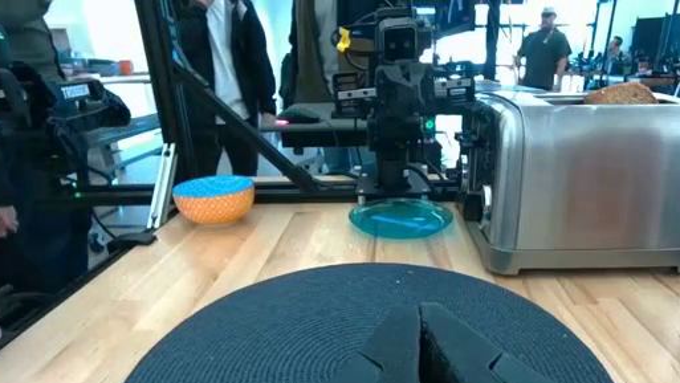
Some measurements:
To tow the bowl at x=215, y=199 further from the centre of the photo, which side of it should the rope be tied to, right or left?
(a) right
(b) left

b

To centre the toast by trimming the frame, which side should I trim, right or left?
(a) left
(b) right

a

